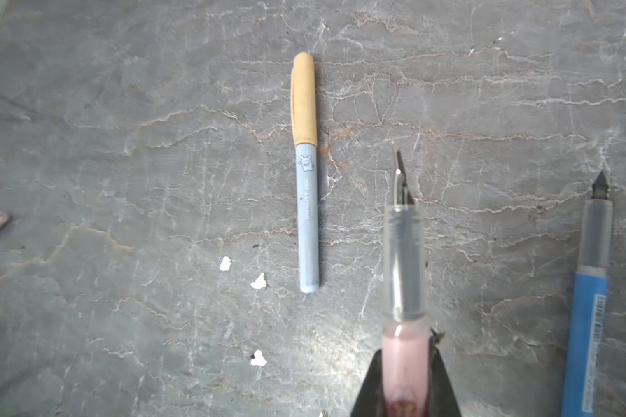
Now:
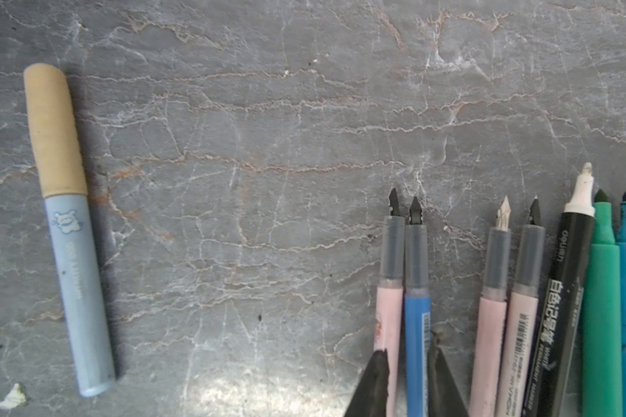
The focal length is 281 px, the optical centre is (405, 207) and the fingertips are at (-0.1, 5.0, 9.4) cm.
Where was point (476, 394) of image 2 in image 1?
out of view
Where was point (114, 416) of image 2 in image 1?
[314, 314]
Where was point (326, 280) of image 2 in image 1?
[490, 242]
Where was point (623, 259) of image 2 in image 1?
out of view
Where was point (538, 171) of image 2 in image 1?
out of view
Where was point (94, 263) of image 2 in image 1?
[316, 197]
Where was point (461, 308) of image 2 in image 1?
out of view
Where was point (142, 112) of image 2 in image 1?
[356, 87]
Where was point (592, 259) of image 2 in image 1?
out of view
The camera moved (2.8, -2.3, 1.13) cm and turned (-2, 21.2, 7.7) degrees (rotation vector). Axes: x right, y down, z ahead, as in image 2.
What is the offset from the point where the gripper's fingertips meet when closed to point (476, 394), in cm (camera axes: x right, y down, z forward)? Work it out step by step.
In image 1: out of view, so can't triangulate
Depth by eye ≈ 12.5 cm
Right of the camera ≈ 3.2 cm
Down from the camera ≈ 7.8 cm
Offset = (right, down, depth) - fingertips = (3.2, 7.8, 12.5) - (-0.1, 5.0, 9.4) = (3.3, 2.8, 3.1) cm
Between the fingers? no
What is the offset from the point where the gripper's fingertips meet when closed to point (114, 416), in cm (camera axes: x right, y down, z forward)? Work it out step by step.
In image 1: (314, 314)
Lens distortion: small
Without the rotation = (314, 314) rotated by (2, -21.2, -7.7) degrees = (199, 345)
Parallax in x = 199 - 114 = 85 px
Pixels from centre = 199 - 405 = -206 px
Depth = (focal length × move right - pixels from centre × move ahead) / parallax = (281 × 2.8 - (-206) × 1.13) / 85 = (786.8 - (-232.78)) / 85 = 1019.58 / 85 = 12.0 cm
Right of the camera ≈ -12.5 cm
Down from the camera ≈ 8.4 cm
Offset = (right, down, depth) - fingertips = (-12.5, 8.4, 12.0) - (-0.1, 5.0, 9.4) = (-12.4, 3.4, 2.6) cm
Between the fingers? no
